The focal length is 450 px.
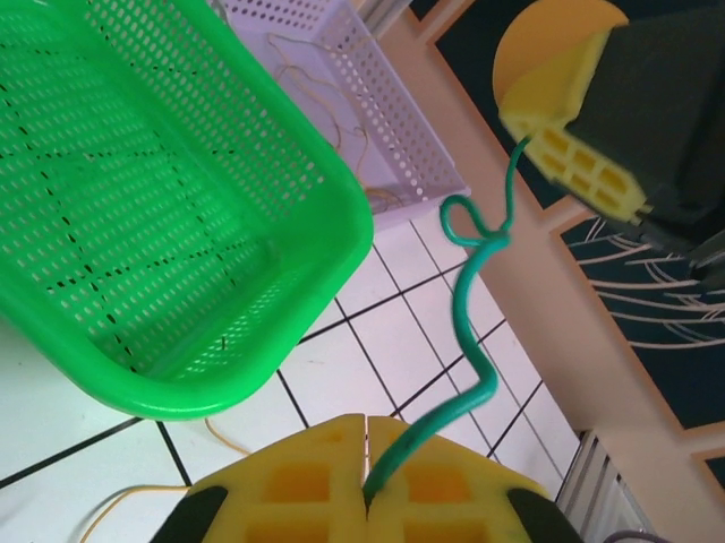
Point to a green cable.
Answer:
(462, 322)

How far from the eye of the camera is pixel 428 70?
0.70m

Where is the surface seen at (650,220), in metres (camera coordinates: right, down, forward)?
(0.097, -0.018, 0.149)

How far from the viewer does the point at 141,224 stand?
0.34m

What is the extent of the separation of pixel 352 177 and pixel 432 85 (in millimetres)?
404

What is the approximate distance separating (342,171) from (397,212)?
81mm

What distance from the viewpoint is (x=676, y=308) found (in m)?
0.57

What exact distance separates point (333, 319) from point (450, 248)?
27.6 centimetres

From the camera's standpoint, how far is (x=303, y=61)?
1.995 feet

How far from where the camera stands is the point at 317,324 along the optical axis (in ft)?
1.36

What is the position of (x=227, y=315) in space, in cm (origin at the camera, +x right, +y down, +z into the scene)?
(-10.4, 3.2, 35.0)

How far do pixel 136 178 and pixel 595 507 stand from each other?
64.7 centimetres

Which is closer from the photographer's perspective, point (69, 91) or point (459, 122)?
point (69, 91)

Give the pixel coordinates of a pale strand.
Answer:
(334, 114)

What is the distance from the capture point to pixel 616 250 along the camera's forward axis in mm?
600

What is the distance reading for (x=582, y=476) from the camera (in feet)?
1.92

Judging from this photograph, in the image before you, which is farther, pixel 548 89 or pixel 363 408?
pixel 363 408

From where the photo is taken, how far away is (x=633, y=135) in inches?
5.17
